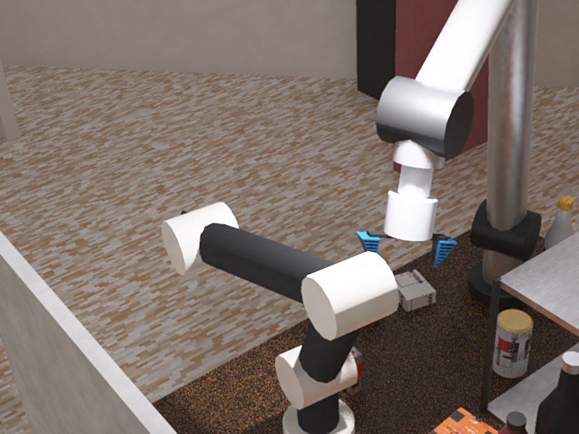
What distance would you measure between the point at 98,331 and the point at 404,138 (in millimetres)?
1908

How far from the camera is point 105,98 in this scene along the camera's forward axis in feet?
14.52

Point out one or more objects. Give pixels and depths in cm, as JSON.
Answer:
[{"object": "can", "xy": [512, 343], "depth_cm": 156.8}]

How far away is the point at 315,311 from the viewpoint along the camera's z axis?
1.23 metres

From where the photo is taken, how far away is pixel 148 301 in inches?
119.12

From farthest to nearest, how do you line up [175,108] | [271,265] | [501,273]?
[175,108], [501,273], [271,265]

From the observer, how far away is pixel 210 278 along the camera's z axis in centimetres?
311.8

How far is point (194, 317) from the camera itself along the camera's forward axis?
293.7 cm

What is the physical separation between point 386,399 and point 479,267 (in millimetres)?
418

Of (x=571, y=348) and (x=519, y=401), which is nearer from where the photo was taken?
(x=519, y=401)

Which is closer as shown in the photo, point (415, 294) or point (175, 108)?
point (415, 294)

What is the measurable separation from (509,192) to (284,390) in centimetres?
57.9

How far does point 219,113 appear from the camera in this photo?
13.840ft

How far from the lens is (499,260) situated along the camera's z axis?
1753 millimetres

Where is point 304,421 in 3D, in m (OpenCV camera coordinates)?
(0.026, 0.354, 1.478)

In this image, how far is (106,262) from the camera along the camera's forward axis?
323.4 cm

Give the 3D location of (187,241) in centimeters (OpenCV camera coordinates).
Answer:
(-16.8, 4.0, 140.1)

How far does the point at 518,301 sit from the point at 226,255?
0.72 metres
